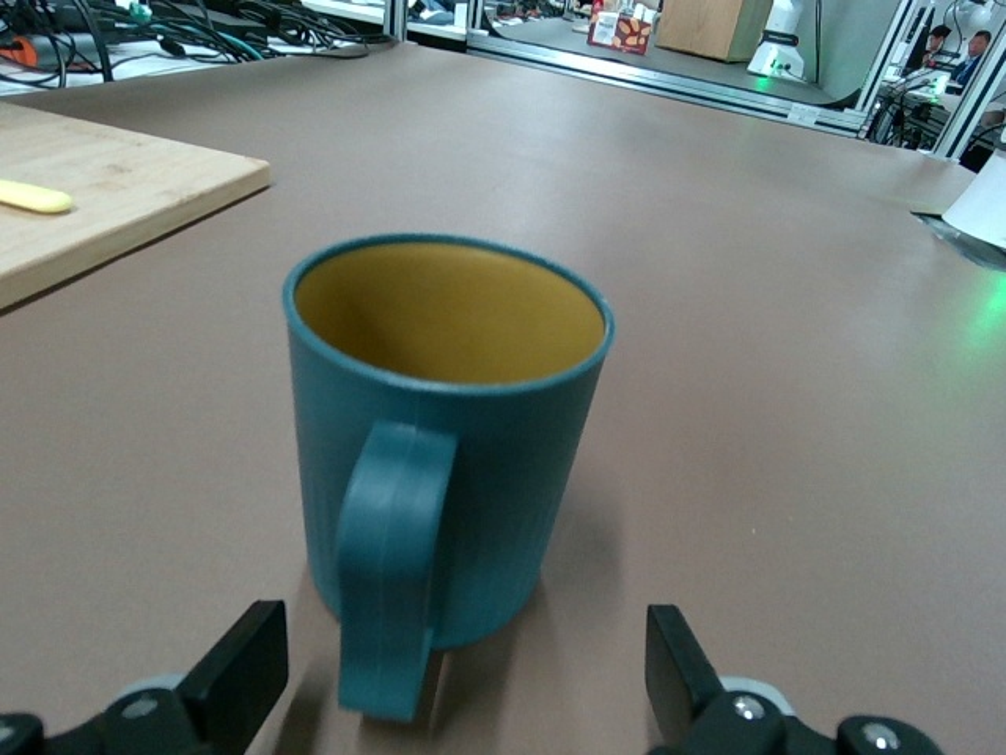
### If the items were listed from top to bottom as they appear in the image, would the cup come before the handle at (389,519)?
yes

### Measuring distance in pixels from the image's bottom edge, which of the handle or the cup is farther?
the cup

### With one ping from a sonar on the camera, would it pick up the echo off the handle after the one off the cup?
no

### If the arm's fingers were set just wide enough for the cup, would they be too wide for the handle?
yes

